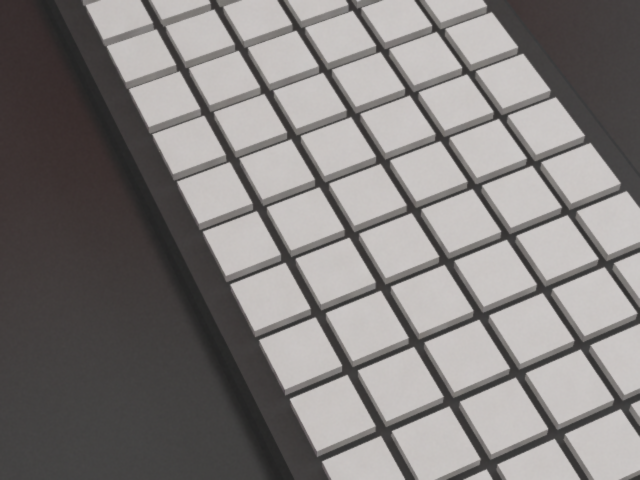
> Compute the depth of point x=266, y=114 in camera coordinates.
About 39.8 cm
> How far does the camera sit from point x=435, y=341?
About 35.3 cm
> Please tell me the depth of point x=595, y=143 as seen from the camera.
About 39.4 cm
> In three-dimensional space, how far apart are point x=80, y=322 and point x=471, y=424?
About 11.2 cm
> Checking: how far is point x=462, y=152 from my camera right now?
About 38.9 cm
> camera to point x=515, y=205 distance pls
About 37.8 cm
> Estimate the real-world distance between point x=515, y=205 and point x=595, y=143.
About 3.5 cm
